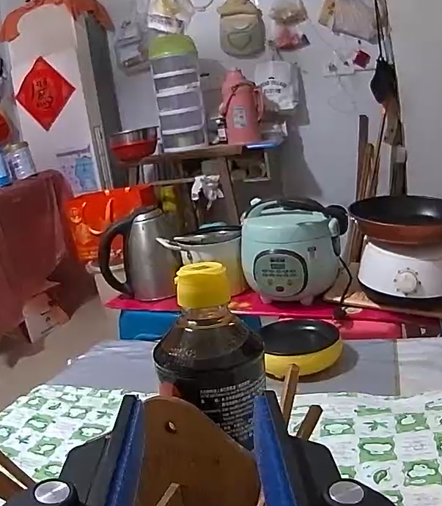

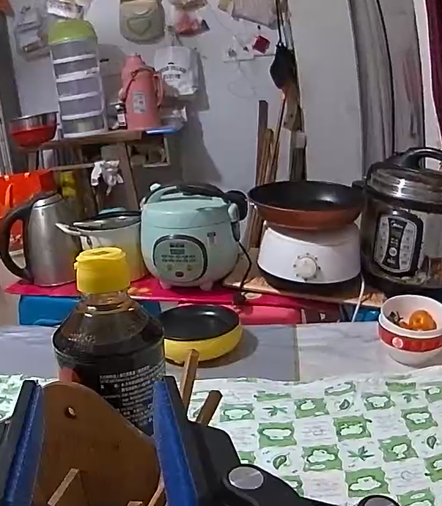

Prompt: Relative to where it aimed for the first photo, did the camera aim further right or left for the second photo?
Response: right

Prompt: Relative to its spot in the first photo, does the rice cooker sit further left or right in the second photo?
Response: left

